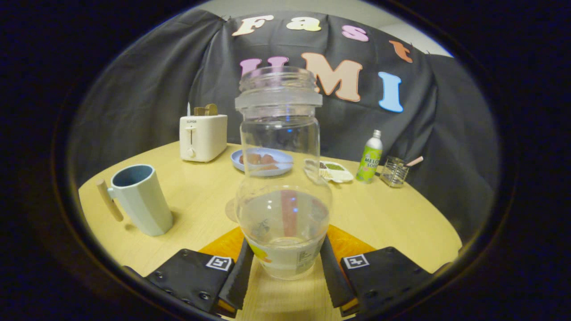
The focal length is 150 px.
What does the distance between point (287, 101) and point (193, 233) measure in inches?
9.36

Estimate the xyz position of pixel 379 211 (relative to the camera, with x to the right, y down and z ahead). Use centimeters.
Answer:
(21.0, 12.1, 28.1)

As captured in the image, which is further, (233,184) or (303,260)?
(233,184)

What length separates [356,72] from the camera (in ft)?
1.852

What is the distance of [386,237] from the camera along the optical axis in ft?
0.647

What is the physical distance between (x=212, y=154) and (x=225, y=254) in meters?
0.424

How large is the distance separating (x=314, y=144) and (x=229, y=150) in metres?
0.566

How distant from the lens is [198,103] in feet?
2.610

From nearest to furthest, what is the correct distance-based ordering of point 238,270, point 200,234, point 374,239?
point 238,270 < point 200,234 < point 374,239

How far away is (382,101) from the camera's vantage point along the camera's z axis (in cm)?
59.4

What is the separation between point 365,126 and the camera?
2.197ft

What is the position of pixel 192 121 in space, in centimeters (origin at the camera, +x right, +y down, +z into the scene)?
(-28.8, -15.3, 34.5)

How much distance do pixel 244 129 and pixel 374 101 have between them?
805 millimetres

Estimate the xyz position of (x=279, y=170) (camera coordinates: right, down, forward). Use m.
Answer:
(-0.005, 0.002, 0.074)

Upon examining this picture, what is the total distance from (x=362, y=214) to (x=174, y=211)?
14.96 inches

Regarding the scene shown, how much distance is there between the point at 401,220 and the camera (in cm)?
23.8

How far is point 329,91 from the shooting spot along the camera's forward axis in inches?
25.26

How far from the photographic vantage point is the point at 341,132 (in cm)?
71.1

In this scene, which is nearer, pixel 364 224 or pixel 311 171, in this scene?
pixel 311 171

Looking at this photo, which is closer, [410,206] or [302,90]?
[302,90]

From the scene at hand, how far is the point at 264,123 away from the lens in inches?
2.61

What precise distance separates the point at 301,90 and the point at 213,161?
0.465 metres

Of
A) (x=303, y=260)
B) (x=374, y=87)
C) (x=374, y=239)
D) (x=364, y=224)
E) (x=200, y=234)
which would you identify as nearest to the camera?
(x=303, y=260)
